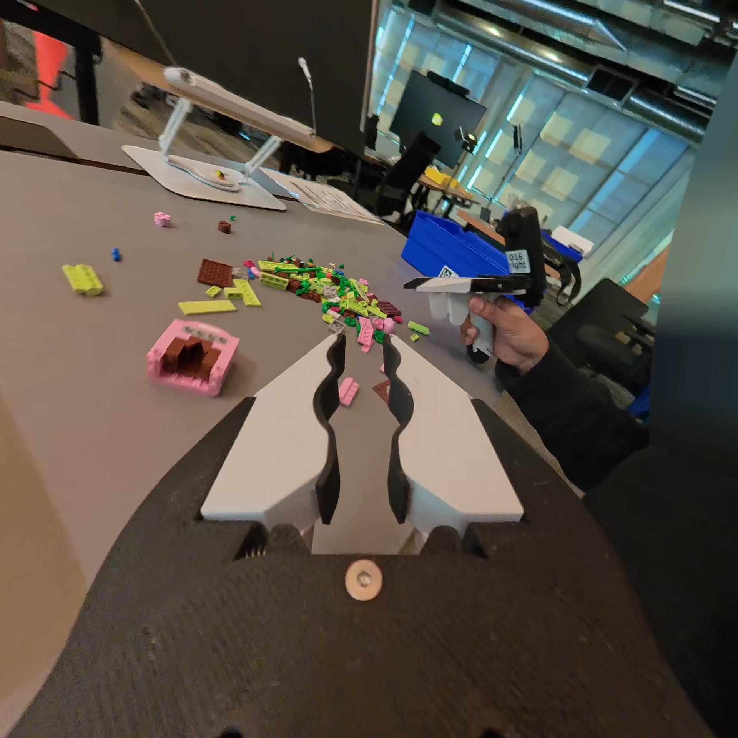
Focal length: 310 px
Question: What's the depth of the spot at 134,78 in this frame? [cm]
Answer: about 176.8 centimetres

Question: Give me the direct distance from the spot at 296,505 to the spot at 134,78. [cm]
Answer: about 273.8 centimetres

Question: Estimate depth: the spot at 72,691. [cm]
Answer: about 4.2 centimetres

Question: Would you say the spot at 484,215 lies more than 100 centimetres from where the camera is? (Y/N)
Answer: Y

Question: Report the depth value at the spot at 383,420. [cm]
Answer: about 29.1 centimetres

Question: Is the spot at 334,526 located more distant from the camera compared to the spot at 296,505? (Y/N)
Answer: Y

